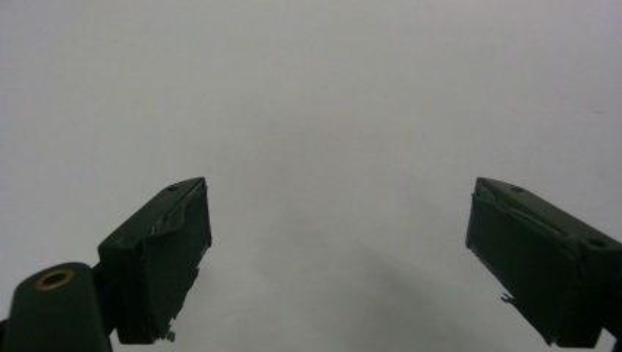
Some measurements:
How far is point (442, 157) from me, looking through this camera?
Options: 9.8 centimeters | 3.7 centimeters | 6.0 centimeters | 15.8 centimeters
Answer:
15.8 centimeters
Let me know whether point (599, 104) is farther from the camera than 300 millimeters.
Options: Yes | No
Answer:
No
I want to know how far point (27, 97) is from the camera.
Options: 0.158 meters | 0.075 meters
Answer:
0.158 meters
